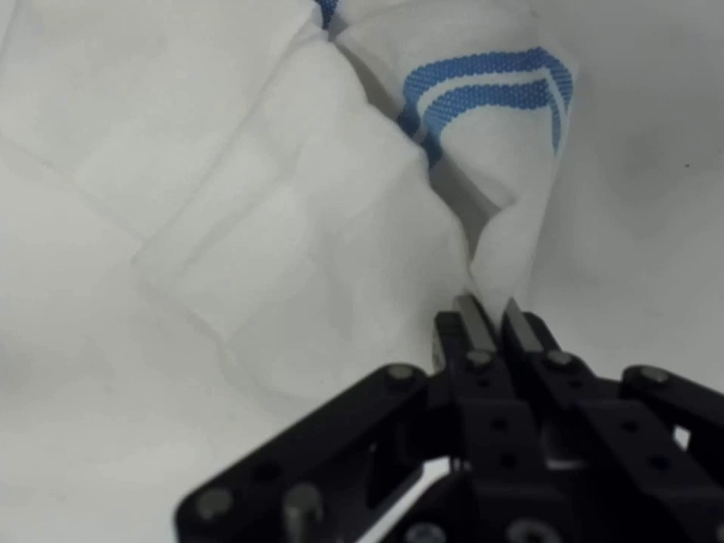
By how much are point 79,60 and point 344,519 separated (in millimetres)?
249

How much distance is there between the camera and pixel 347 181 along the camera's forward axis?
0.21 meters

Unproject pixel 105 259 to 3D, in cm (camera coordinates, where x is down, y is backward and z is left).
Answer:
(-0.6, -29.6, 13.4)

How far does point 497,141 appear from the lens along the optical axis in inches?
6.69

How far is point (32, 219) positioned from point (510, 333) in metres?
0.27

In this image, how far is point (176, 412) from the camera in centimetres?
31.0

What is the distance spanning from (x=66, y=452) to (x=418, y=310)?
260 millimetres

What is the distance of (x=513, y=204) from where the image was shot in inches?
6.60

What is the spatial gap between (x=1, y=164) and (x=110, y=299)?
89 millimetres

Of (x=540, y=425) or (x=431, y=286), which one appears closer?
(x=540, y=425)

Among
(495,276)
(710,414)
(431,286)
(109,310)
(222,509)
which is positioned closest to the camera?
(222,509)

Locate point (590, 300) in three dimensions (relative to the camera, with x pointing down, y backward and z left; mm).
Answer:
(13, -240, -100)

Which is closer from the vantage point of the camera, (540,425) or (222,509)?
(222,509)

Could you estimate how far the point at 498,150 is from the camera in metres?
0.17

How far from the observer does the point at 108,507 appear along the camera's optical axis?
0.34 meters

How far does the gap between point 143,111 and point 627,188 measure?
0.22 m

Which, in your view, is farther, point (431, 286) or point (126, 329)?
point (126, 329)

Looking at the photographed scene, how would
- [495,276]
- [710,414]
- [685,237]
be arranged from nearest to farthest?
[710,414] < [495,276] < [685,237]

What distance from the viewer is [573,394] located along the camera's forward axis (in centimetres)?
11.4

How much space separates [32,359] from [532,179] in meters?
0.30

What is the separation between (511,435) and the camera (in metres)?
0.10

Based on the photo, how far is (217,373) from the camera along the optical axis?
298 millimetres

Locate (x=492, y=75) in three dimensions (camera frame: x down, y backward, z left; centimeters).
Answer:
(-6.1, -17.2, -4.1)
